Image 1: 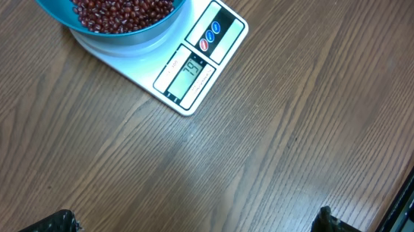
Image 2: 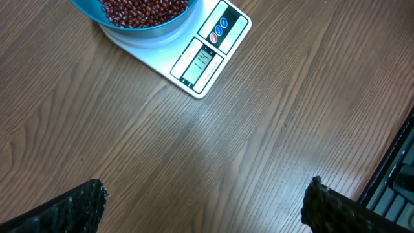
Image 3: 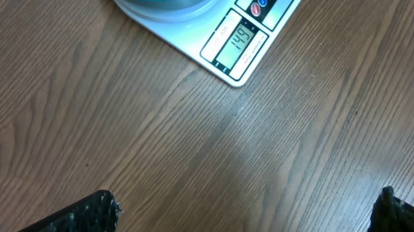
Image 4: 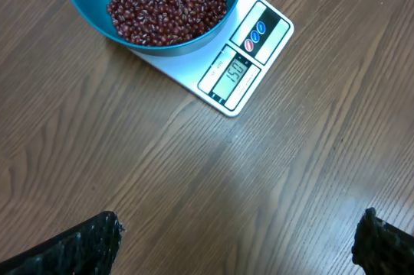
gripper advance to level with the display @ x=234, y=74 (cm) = 25
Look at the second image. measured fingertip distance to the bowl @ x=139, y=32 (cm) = 20
